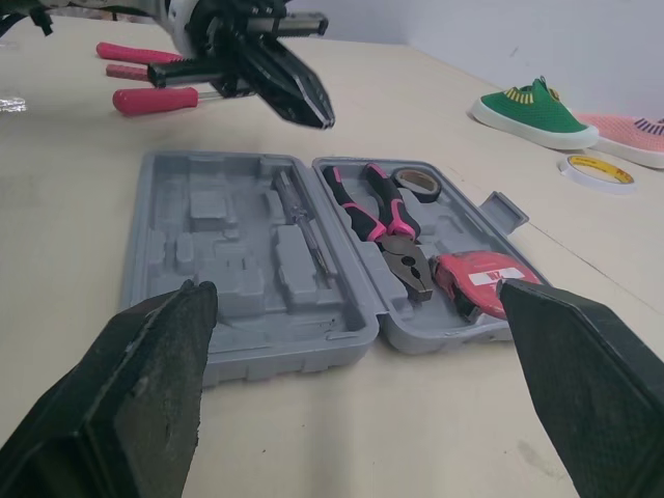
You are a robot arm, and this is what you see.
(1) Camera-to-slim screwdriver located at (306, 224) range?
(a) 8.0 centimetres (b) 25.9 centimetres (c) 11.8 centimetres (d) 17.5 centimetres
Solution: b
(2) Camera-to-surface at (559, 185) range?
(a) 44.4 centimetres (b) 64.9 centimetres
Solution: a
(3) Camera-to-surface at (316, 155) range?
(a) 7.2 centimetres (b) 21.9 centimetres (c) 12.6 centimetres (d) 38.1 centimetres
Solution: d
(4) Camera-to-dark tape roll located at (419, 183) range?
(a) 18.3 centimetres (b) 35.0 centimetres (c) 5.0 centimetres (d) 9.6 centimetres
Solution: b
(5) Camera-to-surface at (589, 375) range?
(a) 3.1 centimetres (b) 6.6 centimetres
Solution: b
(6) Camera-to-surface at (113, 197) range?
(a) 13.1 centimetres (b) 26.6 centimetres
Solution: b
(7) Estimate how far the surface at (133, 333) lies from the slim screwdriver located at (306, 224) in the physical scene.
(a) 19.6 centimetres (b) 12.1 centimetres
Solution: a
